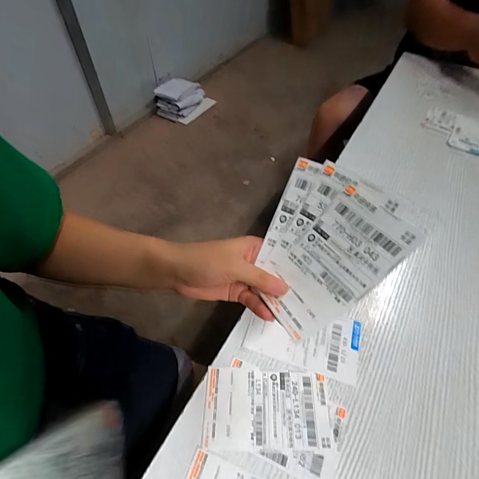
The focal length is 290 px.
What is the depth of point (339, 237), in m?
0.238
